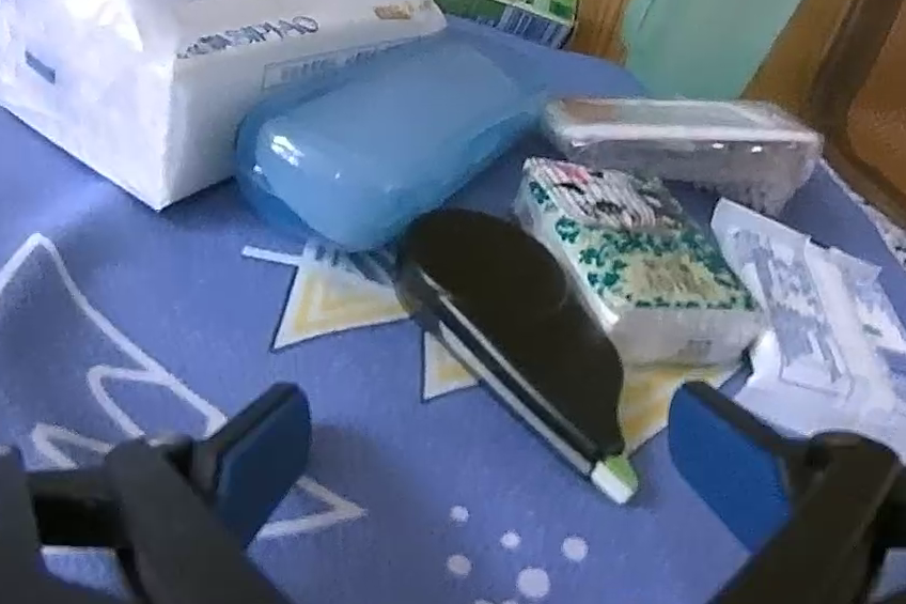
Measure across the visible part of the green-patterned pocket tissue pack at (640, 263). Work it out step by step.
Real size ≈ 8.0 cm
Edges: (566, 163), (716, 365)
Size in the image = sqrt((716 - 566)^2 + (365 - 163)^2) = 252 px
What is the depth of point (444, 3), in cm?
45.3
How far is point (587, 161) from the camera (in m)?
0.283
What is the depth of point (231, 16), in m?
0.212
